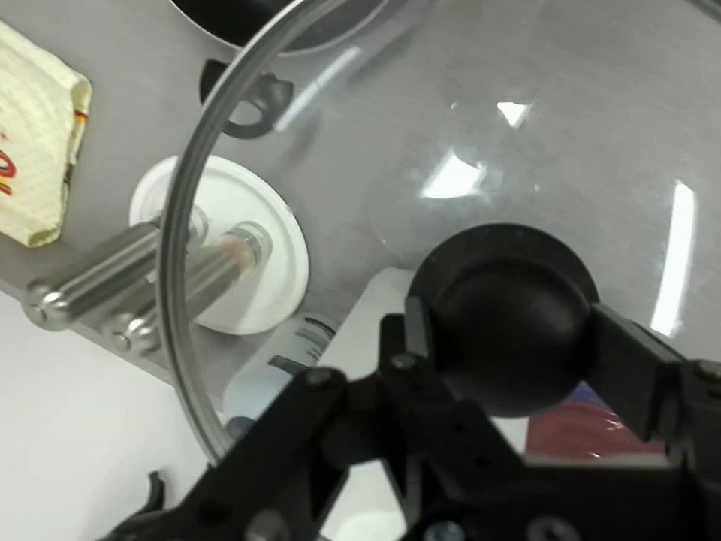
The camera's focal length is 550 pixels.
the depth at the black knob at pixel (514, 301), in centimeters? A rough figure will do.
About 15 cm.
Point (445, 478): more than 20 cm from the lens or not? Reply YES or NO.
NO.
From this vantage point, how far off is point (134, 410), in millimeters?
About 768 mm.
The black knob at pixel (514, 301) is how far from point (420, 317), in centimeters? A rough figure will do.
About 3 cm.
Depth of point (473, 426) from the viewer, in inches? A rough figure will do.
About 4 in.
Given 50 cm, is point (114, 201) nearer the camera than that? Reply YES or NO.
NO.
